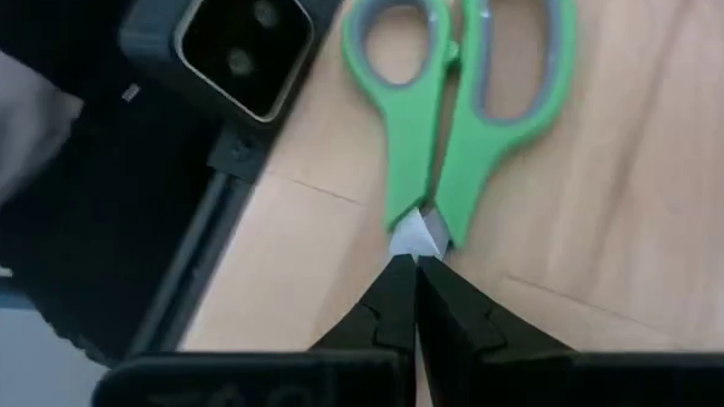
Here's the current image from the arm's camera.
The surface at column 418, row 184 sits 11 centimeters from the camera.
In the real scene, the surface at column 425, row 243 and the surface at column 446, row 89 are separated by 5 centimeters, point to point.
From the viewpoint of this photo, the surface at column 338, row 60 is 13 centimeters away.
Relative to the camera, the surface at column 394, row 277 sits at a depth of 9 centimeters.
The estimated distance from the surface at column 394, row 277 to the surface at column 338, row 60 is 8 centimeters.
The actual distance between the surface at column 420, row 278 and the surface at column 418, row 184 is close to 3 centimeters.
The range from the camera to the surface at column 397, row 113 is 11 centimeters.
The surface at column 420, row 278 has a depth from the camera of 9 centimeters.
